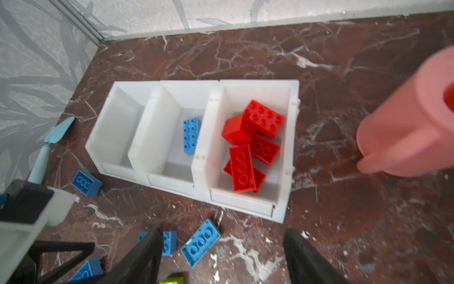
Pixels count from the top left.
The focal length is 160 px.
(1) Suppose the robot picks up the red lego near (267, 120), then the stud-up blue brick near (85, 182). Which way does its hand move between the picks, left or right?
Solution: left
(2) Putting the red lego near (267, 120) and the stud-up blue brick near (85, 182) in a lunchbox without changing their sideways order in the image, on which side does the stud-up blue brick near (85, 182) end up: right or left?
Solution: left
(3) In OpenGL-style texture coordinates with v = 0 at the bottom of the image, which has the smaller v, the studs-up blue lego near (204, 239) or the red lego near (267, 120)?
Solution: the studs-up blue lego
